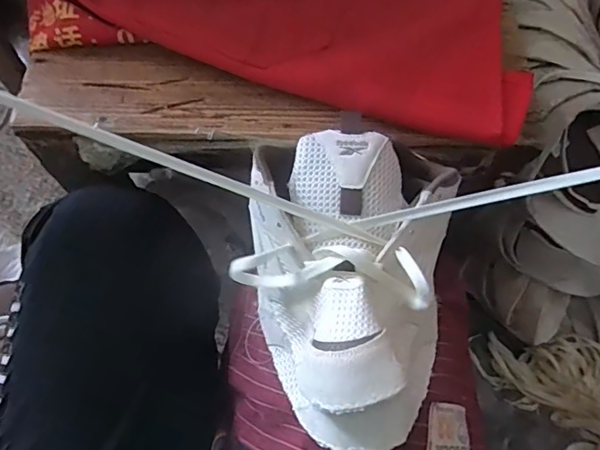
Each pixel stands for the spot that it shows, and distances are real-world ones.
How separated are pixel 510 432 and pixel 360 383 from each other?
470 millimetres

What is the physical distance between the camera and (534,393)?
70.3 cm

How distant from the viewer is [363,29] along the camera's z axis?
0.426 m

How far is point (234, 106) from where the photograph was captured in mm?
415

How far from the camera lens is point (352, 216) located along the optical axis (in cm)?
35.1

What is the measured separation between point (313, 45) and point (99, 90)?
0.589 ft

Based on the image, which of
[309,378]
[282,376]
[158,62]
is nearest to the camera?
[309,378]

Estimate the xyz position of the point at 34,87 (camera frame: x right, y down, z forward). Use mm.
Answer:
(-218, -113, 419)

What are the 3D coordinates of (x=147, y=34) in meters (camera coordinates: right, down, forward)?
(-0.124, -0.156, 0.416)

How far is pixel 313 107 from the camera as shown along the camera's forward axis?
0.414 metres

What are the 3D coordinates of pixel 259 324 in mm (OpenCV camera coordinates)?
(-32, 80, 416)

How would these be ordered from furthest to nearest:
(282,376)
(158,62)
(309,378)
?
(158,62) > (282,376) > (309,378)

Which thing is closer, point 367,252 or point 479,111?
point 367,252

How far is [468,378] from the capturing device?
0.432 m

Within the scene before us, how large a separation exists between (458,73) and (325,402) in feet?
0.894

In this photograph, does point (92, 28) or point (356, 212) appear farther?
point (92, 28)

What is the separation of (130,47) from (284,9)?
0.134m

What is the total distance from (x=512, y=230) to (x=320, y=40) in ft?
1.213

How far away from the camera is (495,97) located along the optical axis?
0.396 m

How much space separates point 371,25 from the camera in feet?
1.403

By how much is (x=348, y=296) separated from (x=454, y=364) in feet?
0.515

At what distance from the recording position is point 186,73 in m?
0.423

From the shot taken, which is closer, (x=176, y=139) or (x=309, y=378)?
(x=309, y=378)
